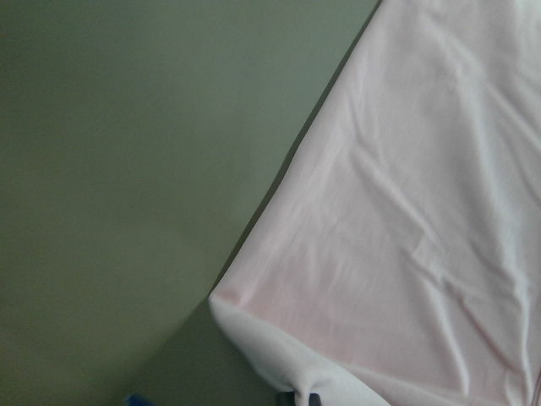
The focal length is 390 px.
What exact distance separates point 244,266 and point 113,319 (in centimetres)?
9.2

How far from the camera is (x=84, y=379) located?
0.833 ft

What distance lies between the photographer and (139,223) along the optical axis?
26.2 centimetres

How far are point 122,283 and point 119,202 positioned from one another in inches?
2.11

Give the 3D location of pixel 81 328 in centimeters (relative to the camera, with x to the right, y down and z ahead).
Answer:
(-12.3, 8.0, 25.4)

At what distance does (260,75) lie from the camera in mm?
277

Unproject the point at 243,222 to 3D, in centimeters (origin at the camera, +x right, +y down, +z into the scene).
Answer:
(-1.9, 1.2, 27.3)

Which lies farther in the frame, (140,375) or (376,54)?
(376,54)

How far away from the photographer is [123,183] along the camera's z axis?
0.854 feet

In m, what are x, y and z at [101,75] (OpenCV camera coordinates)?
(-0.112, -0.085, 0.259)

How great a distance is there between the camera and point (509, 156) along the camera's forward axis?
307 millimetres

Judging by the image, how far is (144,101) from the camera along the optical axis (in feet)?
0.864

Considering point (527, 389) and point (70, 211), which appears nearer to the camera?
point (70, 211)

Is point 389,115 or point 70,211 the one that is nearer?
point 70,211

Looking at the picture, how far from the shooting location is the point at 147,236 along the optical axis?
262mm

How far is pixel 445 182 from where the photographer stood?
0.978ft

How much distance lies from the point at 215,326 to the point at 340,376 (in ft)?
0.352

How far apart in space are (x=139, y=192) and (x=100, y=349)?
0.347ft

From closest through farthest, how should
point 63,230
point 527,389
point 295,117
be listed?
point 63,230 → point 295,117 → point 527,389

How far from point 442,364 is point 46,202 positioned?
30.1 centimetres

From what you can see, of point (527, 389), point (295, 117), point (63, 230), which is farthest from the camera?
point (527, 389)

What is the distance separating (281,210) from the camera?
278mm
